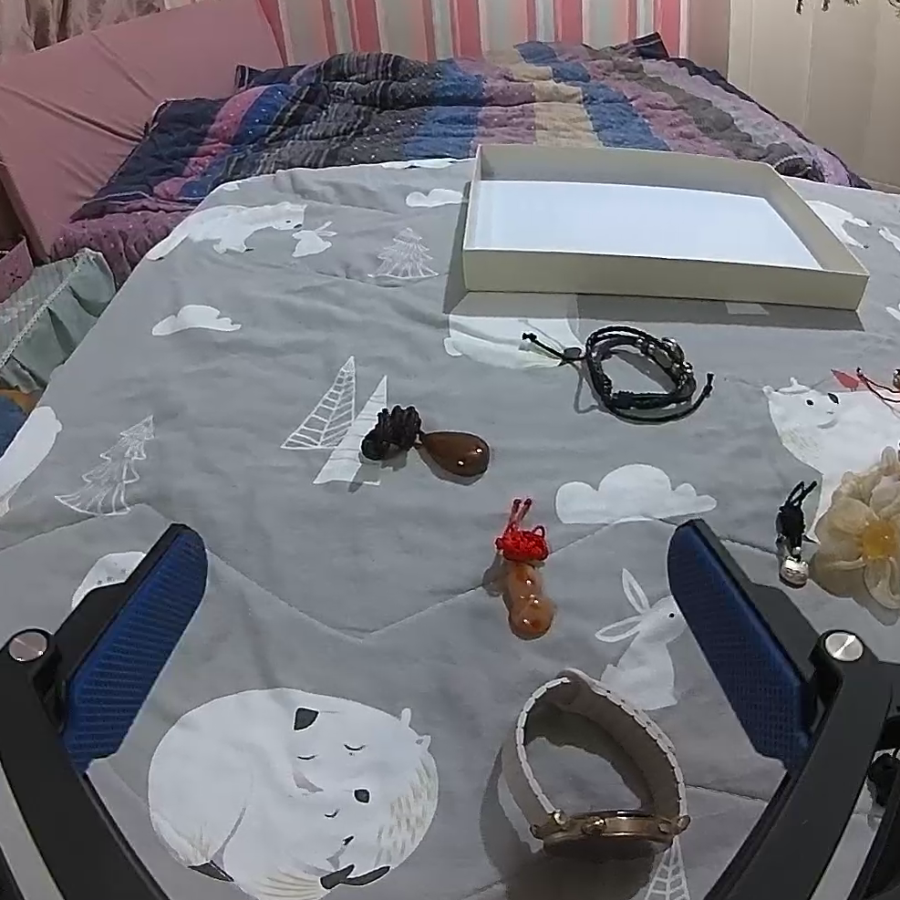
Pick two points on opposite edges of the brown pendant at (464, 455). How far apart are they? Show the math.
Real size ~ 3.8 cm
Edges: (418, 448), (490, 459)
Size in the image = sqrt((490 - 418)**2 + (459 - 448)**2) = 73 px
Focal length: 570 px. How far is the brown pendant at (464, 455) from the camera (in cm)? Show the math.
Distance = focal length * real size / size in the image = 570 * 3.8 / 73 = 29.7 cm
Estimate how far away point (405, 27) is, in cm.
259.1
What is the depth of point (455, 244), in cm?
46.9
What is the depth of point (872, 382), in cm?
30.1
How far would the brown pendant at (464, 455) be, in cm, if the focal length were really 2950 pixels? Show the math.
Distance = focal length * real size / size in the image = 2950 * 3.8 / 73 = 153.6 cm
